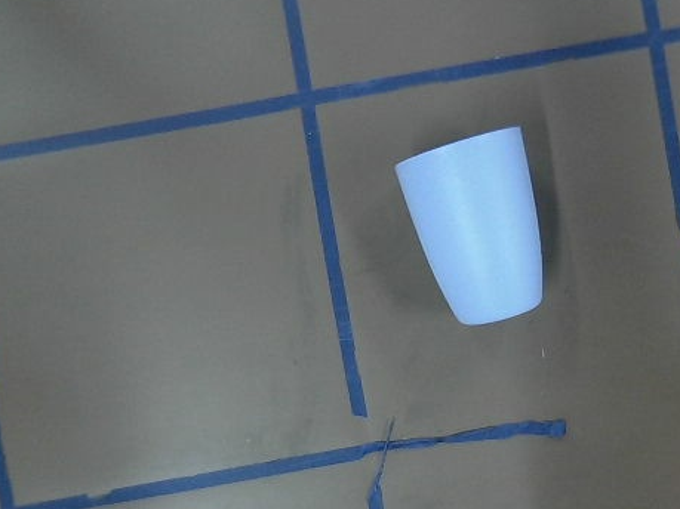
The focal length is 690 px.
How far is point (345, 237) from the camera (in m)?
0.458
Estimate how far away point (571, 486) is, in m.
0.467
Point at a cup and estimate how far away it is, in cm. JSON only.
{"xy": [467, 188], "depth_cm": 39.0}
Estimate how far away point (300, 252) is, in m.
0.458
